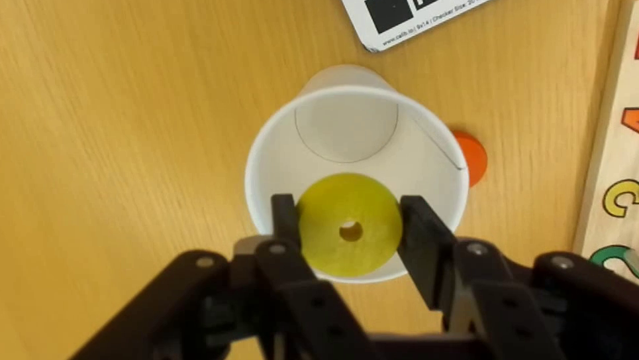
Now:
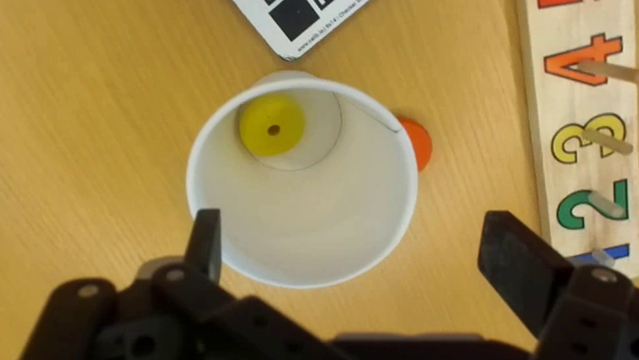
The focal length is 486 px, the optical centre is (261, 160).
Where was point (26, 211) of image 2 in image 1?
[85, 133]
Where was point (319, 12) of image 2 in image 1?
[414, 12]
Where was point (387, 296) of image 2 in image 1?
[400, 294]
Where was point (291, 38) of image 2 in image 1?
[379, 30]
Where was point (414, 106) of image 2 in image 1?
[480, 124]
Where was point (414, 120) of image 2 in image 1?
[475, 137]
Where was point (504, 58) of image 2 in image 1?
[583, 98]
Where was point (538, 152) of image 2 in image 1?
[588, 197]
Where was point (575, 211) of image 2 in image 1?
[607, 263]
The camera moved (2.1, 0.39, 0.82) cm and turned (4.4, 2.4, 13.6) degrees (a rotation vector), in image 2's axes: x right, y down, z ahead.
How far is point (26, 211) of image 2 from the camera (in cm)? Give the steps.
In image 1: (85, 133)
Lens distortion: small
With the camera's turn undone = (85, 133) rotated by (-4.4, -2.4, -13.6) degrees = (64, 215)
Disparity in x = 64 - 26 = 38 px
Pixels from centre = 64 - 261 = -197 px
Depth = (focal length × move right - pixels from centre × move ahead) / disparity = (486 × 2.1 - (-197) × 0.82) / 38 = (1020.6 - (-161.54)) / 38 = 1182.14 / 38 = 31.1 cm
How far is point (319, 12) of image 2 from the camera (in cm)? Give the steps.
In image 1: (414, 12)
Lens distortion: small
With the camera's turn undone = (414, 12) rotated by (-4.4, -2.4, -13.6) degrees = (356, 25)
Disparity in x = 356 - 319 = 37 px
Pixels from centre = 356 - 261 = 95 px
Depth = (focal length × move right - pixels from centre × move ahead) / disparity = (486 × 2.1 - 95 × 0.82) / 37 = (1020.6 - 77.9) / 37 = 942.7 / 37 = 25.5 cm
